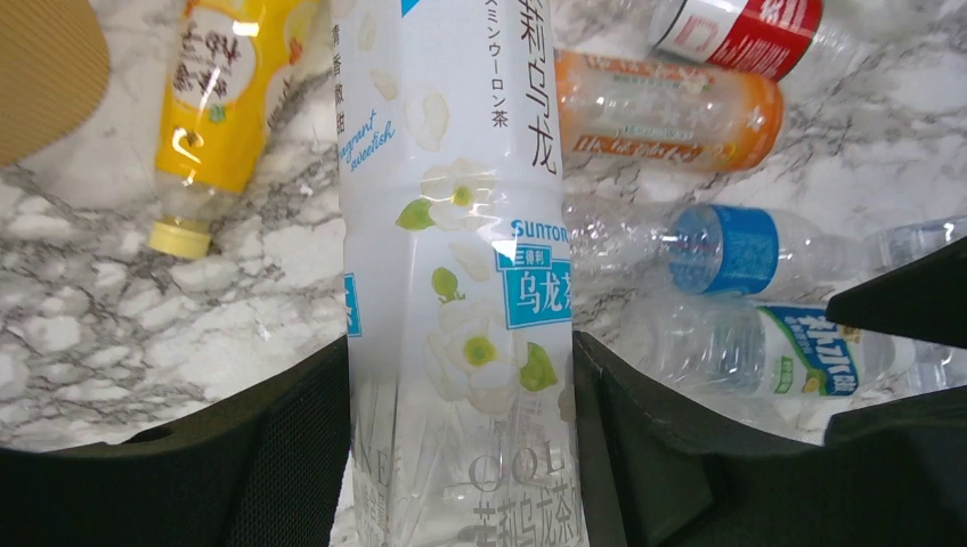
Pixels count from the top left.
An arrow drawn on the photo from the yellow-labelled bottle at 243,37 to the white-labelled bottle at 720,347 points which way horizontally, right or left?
right
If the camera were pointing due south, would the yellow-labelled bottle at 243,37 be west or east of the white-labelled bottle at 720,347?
east
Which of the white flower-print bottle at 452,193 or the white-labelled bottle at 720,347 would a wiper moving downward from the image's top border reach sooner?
the white flower-print bottle
